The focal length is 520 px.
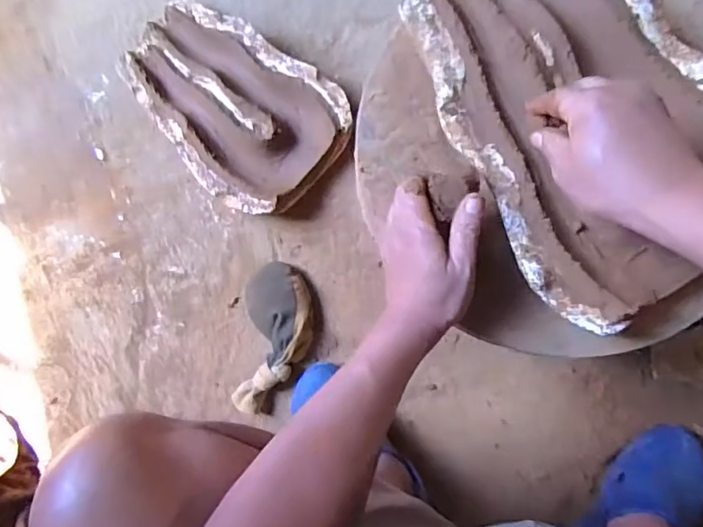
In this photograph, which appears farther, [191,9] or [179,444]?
[191,9]

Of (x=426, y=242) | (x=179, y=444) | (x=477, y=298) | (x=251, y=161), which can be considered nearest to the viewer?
(x=179, y=444)

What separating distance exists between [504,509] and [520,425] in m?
0.121

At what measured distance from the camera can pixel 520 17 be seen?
47.1cm

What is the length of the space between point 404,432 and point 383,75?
50.6 centimetres

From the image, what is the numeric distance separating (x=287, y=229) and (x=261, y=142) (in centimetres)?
13.7

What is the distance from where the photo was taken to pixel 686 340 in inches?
29.35

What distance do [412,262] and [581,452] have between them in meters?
0.513

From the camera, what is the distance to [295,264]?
0.795 metres

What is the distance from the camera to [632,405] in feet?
2.573

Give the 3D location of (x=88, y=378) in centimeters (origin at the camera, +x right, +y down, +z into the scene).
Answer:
(-40.7, 17.8, 78.1)

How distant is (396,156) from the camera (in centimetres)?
51.7

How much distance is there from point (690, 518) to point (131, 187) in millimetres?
911

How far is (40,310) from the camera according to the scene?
2.567ft

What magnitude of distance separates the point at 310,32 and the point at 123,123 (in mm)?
333

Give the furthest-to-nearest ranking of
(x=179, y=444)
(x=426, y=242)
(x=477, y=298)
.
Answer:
1. (x=477, y=298)
2. (x=426, y=242)
3. (x=179, y=444)

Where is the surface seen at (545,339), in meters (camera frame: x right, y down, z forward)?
(0.185, 0.074, 0.510)

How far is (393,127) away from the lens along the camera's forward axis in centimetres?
52.3

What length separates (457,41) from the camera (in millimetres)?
477

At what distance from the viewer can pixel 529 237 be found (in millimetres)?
463

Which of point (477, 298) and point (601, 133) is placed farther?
point (477, 298)

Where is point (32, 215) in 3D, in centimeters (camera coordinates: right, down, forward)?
(-50.0, -7.5, 79.2)

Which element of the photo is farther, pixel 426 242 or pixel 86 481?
pixel 426 242
